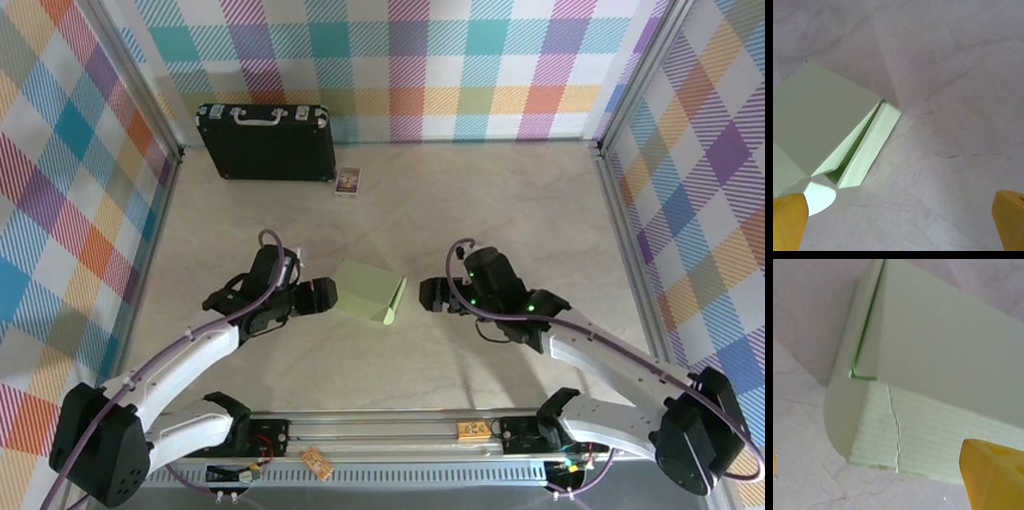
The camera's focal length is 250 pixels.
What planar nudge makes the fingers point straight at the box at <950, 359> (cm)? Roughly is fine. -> 5 centimeters right, then 1 centimeter up
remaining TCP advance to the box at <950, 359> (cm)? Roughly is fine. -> 7 centimeters
